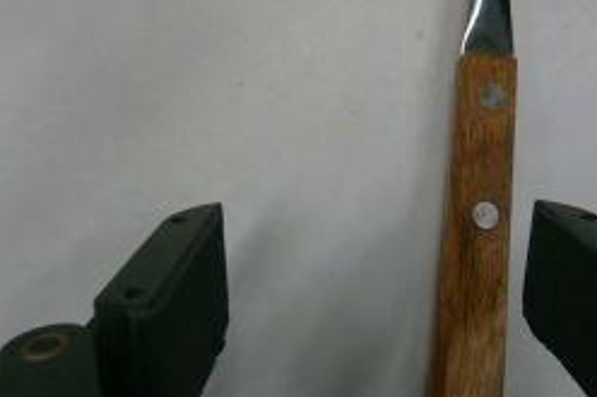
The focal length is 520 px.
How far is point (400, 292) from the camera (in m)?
0.123
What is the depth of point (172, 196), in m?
0.121
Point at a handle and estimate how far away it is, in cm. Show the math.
Position in the image: (475, 275)
Endpoints: (442, 271), (507, 275)
Size in pixels = √((507 - 442)² + (275 - 271)²) = 65 px
Real size ≈ 1.4 cm
Distance from the camera = focal length · real size / size in pixels = 520 · 1.4 / 65 = 11.2 cm
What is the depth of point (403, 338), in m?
0.122
